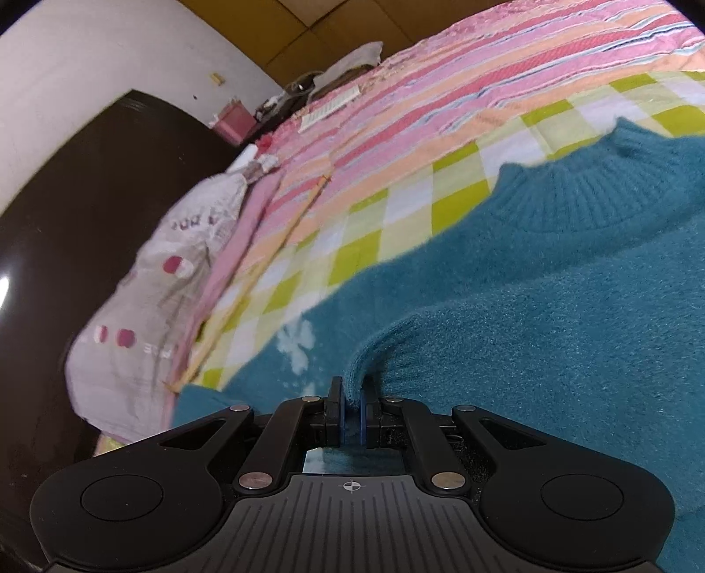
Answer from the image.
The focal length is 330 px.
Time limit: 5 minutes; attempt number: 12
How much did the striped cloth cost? Can't tell from the photo
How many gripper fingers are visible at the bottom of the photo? There are two gripper fingers.
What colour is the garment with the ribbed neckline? Teal blue
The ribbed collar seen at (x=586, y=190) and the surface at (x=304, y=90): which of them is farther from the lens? surface at (x=304, y=90)
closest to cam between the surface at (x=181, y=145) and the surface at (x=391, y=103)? surface at (x=391, y=103)
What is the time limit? 5 minutes
